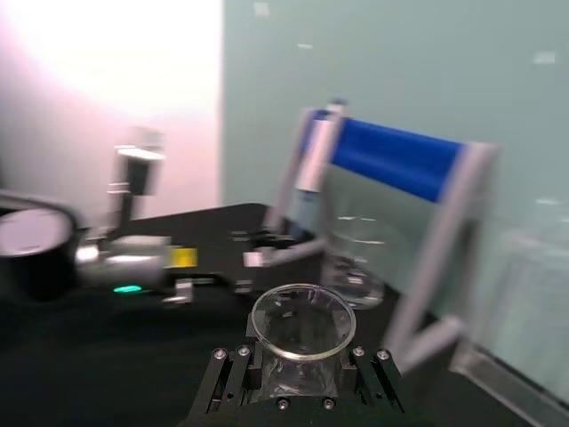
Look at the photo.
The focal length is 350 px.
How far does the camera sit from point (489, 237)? 446 mm
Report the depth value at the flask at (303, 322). 176 mm
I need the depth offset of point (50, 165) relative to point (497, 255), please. 446 mm
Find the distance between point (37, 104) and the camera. 826 mm
